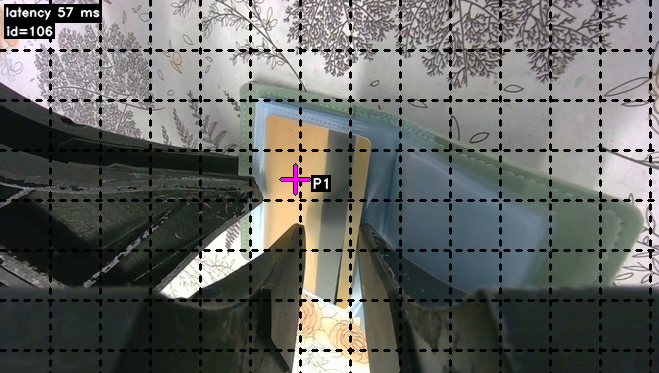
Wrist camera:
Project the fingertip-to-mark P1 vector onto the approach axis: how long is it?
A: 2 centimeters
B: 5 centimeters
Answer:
A
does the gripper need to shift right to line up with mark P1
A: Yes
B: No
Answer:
B
